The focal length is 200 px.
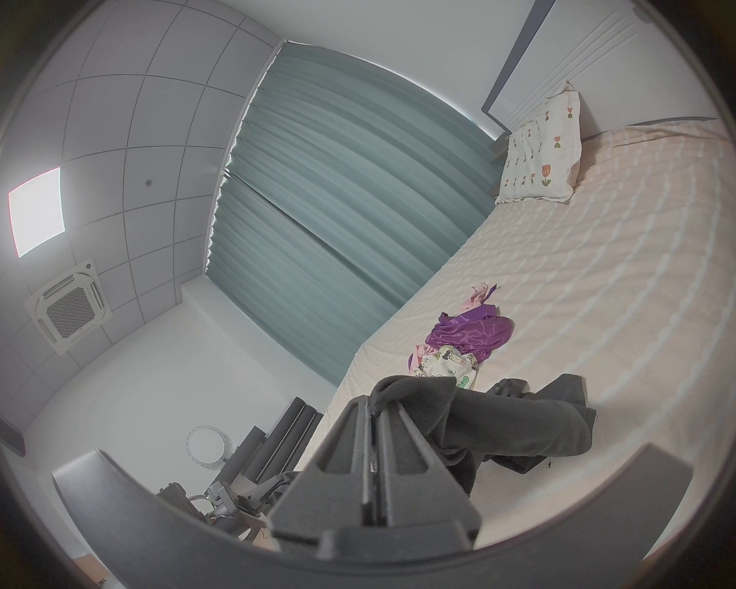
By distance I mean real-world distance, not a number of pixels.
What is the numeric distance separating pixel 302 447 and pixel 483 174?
3.243 metres

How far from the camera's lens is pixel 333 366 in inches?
101.50

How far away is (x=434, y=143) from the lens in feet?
4.079

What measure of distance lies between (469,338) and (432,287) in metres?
0.747

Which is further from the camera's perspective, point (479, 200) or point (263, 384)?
point (263, 384)

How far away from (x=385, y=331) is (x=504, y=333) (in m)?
1.074

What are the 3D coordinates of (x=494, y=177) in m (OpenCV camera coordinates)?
(0.978, -0.899, 1.232)

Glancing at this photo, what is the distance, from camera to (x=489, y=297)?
56.9cm

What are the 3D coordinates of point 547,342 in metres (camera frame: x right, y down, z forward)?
(0.343, 0.090, 0.292)

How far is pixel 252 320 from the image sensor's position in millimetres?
2720

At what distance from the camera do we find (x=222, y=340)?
242.8cm

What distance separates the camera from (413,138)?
1265 millimetres

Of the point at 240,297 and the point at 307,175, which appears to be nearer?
the point at 307,175

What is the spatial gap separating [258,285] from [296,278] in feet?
2.196

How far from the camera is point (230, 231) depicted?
2.151 m

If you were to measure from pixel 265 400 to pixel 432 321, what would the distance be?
8.528ft

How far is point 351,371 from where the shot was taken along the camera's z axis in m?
1.432

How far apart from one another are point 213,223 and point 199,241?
1.117ft

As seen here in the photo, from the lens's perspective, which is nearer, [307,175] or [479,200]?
[479,200]

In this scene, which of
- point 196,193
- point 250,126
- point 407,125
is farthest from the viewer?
point 196,193

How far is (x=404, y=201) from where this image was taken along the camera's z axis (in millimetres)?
1489

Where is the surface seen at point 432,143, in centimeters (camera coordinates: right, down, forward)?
(50.1, -115.0, 124.7)

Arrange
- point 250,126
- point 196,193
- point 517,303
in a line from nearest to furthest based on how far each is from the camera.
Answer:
point 517,303 → point 250,126 → point 196,193
